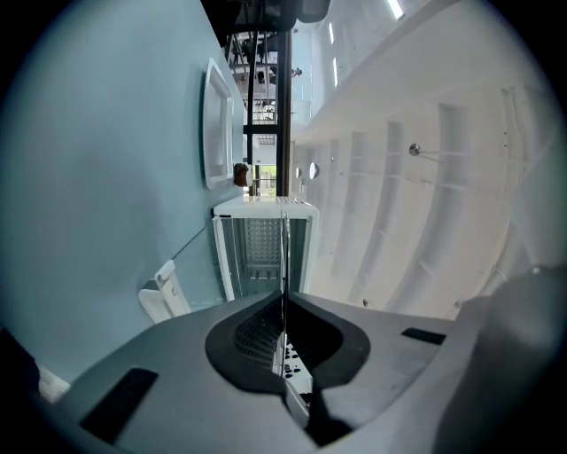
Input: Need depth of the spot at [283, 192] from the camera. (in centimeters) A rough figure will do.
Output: roughly 83 cm
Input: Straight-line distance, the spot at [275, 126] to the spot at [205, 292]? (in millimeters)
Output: roughly 862 mm
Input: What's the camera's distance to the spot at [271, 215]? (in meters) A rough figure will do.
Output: roughly 0.31 m
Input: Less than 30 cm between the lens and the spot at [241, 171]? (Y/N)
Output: N
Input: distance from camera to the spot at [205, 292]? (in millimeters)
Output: roughly 277 mm
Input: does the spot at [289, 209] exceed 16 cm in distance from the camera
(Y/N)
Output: Y
